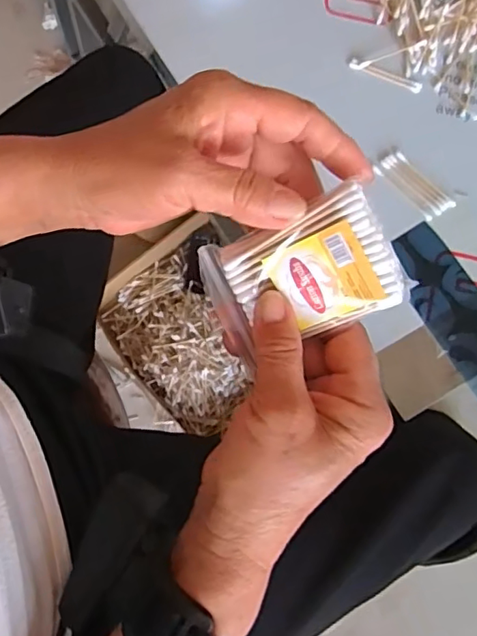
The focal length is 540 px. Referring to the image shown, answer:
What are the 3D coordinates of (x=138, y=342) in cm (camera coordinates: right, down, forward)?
(-16.5, 3.7, 88.1)

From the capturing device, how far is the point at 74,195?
0.23 m

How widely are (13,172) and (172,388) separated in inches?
25.35

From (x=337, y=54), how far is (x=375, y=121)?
0.08m

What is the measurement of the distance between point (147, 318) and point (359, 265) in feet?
2.21

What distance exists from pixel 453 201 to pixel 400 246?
67mm

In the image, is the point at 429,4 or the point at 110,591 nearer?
the point at 110,591

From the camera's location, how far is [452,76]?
53.9 centimetres

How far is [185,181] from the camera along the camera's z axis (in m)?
0.21

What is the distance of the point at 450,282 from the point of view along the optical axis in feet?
1.64

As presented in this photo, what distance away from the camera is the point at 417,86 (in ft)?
1.75

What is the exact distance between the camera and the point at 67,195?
232 millimetres

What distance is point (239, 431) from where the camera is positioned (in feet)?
0.80

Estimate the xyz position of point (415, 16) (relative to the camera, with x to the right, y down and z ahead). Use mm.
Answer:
(175, -303, 540)

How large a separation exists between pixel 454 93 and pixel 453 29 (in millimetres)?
68

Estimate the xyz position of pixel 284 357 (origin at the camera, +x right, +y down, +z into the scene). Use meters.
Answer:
(0.019, 0.016, 0.248)

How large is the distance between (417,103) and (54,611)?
0.51m

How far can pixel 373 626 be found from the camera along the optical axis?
2.825 feet

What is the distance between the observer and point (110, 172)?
220mm
